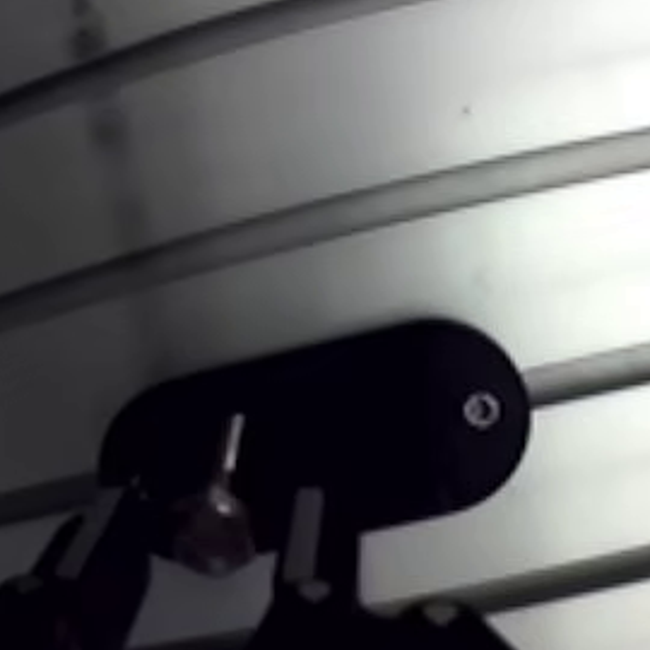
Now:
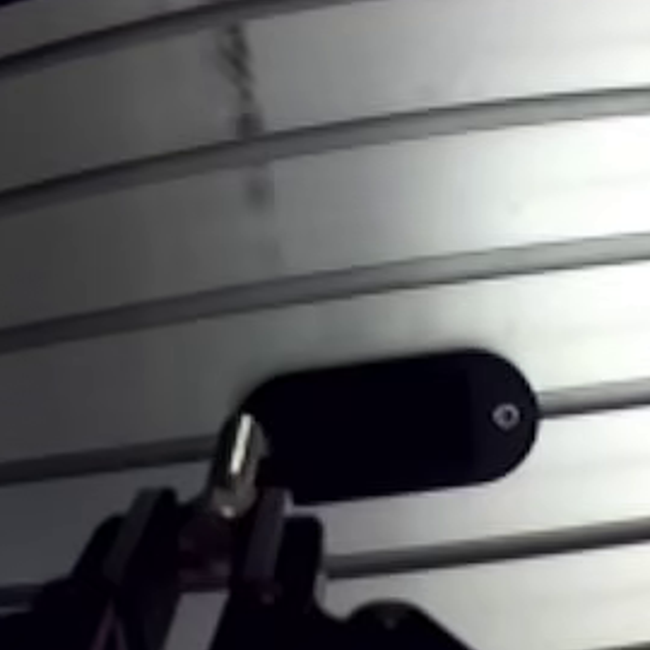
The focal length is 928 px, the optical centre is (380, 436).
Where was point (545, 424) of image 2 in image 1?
[542, 416]
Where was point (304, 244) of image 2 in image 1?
[177, 195]
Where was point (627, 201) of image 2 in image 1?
[627, 84]
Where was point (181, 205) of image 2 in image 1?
[13, 165]
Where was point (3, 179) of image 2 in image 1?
out of view
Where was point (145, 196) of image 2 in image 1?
out of view
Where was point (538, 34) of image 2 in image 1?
out of view
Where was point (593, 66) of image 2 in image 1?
out of view
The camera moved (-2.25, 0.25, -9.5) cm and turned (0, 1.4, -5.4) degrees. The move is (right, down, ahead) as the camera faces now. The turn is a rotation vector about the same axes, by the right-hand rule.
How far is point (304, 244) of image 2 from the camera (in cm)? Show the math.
In image 1: (177, 195)
Lens distortion: too large to triangulate
Depth by eye ≈ 30.5 cm
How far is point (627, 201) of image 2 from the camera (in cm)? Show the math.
In image 1: (627, 84)
Lens distortion: too large to triangulate
Depth by eye ≈ 29.5 cm
